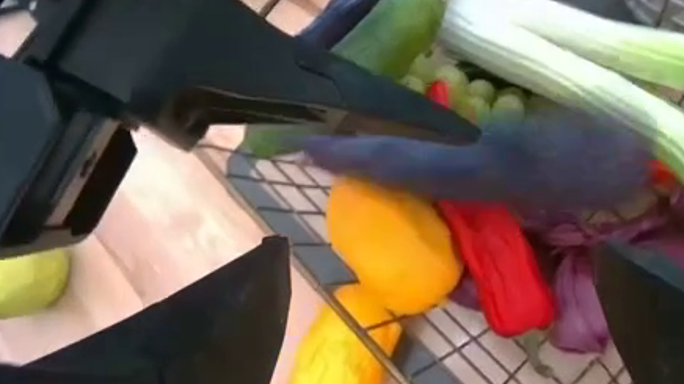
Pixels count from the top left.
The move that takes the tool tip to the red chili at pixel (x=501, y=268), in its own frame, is 35 millimeters right, 68 millimeters down and 106 millimeters forward.
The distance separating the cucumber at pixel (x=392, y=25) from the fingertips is 167 millimeters.
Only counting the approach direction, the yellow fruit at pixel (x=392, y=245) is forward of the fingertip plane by 112 millimeters.
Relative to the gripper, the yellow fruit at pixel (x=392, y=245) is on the left.
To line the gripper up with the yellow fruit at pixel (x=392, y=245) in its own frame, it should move 14 millimeters left and 59 millimeters down.
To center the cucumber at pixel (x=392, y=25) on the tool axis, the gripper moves 15 millimeters left and 35 millimeters up.
